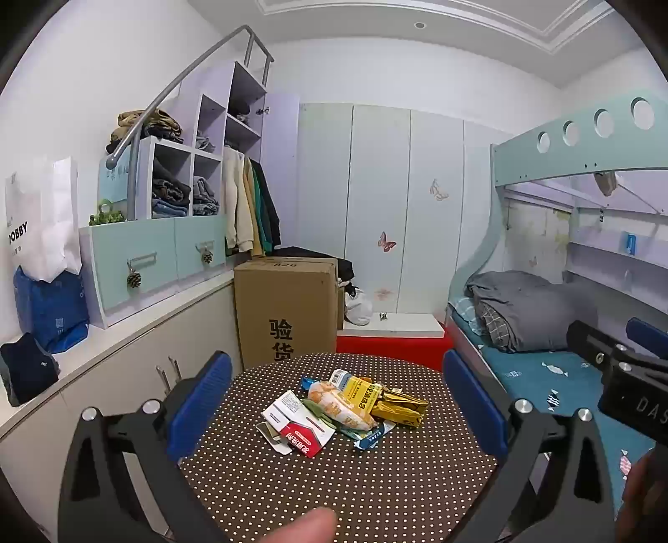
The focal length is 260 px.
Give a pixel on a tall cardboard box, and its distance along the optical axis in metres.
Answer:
(288, 309), 1.102 metres

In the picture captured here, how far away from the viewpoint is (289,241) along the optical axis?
1699 mm

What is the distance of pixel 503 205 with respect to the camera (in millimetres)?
1523

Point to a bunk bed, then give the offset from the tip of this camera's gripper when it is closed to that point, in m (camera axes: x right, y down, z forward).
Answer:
[529,376], offset (0.904, 0.416, 0.754)

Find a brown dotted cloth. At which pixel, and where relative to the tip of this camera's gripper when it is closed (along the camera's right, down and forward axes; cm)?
(334, 480), offset (-0.1, 25.6, 15.7)

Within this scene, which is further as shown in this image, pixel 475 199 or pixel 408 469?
pixel 475 199

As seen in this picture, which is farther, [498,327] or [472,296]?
[472,296]

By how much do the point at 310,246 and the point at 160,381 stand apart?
1.308m

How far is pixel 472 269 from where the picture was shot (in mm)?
1650

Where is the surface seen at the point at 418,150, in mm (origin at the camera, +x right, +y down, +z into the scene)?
(561, -879, 1528)

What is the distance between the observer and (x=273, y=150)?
5.040ft

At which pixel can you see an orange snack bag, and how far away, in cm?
(342,403), 38.2 cm

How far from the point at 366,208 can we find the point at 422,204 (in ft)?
1.260

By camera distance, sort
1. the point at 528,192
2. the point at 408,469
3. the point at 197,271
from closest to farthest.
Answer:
the point at 408,469, the point at 197,271, the point at 528,192

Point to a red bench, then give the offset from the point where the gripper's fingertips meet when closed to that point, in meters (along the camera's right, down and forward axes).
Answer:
(393, 347), offset (0.344, 0.371, 1.347)

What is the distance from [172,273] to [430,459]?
96.8 centimetres

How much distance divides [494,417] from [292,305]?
1.062m

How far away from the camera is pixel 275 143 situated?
152.5 cm

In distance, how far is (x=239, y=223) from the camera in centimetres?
120.1

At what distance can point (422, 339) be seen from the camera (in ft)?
4.856

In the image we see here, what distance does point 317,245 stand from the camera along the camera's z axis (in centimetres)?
174.6

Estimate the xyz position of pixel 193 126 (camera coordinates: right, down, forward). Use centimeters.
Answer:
(-60.3, -64.6, 82.2)

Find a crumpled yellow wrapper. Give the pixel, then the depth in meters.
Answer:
(401, 407), 0.392 meters
